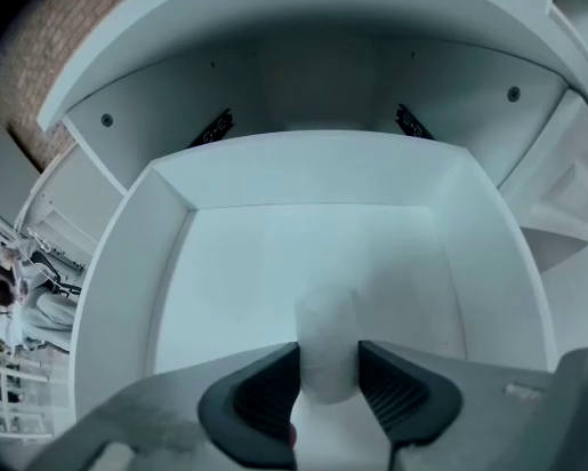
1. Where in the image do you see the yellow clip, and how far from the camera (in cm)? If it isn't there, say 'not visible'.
not visible
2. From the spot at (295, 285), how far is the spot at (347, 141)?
Approximately 12.9 centimetres.
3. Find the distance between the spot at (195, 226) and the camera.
Around 20.3 centimetres.
